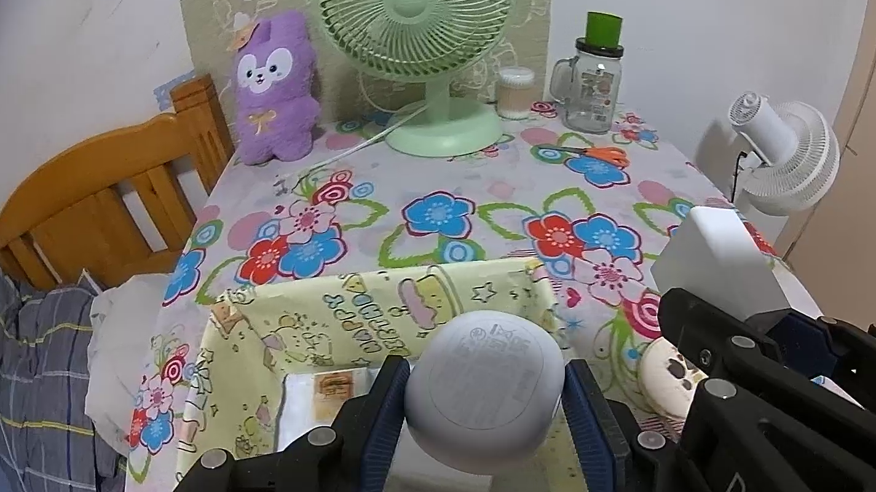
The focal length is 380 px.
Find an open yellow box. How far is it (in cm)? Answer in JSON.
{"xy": [332, 330], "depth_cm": 21.4}
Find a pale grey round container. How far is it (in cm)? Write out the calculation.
Location: (484, 389)
Edges: (417, 359), (551, 423)
Apparent size = √((551 − 417)² + (423 − 359)²) = 148 px
True size ≈ 4.3 cm
Distance from the camera = focal length × true size ÷ apparent size = 380 × 4.3 ÷ 148 = 11.0 cm
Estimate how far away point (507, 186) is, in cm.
43.0
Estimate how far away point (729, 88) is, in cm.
67.1
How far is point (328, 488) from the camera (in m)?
0.063
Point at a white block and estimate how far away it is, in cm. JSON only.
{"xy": [445, 478], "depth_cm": 18.0}
